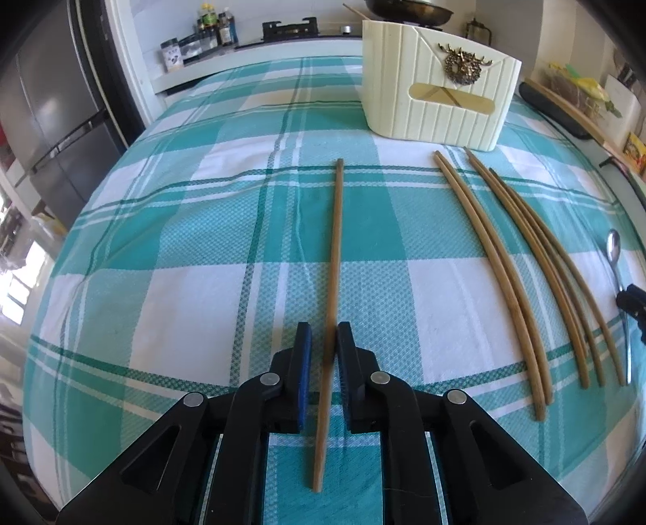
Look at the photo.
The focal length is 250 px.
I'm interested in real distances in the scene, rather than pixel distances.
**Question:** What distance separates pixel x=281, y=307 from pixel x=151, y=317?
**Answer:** around 0.088 m

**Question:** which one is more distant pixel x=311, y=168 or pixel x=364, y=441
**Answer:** pixel x=311, y=168

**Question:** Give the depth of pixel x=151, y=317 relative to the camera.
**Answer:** around 0.132 m

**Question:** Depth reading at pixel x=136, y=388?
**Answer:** around 0.107 m

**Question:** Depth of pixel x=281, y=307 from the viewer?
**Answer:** around 0.133 m

